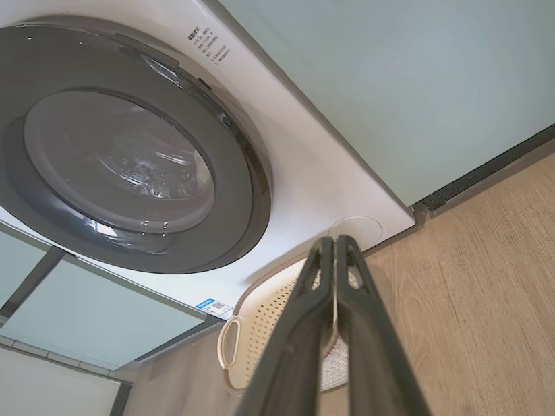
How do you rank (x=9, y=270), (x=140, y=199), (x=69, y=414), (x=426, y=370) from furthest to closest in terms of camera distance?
(x=69, y=414), (x=9, y=270), (x=140, y=199), (x=426, y=370)

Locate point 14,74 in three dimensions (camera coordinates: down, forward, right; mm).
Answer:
(-164, 445, -320)

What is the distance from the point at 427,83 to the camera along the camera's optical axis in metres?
0.427

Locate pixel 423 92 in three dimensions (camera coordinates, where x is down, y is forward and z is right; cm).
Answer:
(-16.5, 43.6, 20.5)

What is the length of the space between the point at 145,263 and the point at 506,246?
676mm

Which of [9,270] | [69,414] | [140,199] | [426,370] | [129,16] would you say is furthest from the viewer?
[69,414]

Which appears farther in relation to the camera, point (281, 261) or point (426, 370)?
point (281, 261)

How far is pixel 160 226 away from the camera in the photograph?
68.7 cm

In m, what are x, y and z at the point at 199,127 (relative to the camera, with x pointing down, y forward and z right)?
(-0.109, 0.464, -0.102)

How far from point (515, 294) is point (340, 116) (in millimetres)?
375

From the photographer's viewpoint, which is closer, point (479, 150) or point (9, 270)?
point (479, 150)

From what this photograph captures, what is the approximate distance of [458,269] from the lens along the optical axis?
0.531 metres

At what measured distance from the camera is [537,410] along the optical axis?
350 millimetres

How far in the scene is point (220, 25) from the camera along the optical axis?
40.8 centimetres

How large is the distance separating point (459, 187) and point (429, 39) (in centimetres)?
28.7

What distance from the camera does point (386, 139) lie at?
494mm

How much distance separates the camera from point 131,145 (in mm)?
561

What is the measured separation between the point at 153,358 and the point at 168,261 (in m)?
0.718

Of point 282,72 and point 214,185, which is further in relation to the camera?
point 214,185

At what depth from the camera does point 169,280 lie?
0.803 metres

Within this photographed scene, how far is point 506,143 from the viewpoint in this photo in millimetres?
476

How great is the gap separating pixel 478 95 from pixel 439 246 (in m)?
0.285

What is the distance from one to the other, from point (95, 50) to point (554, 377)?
676mm
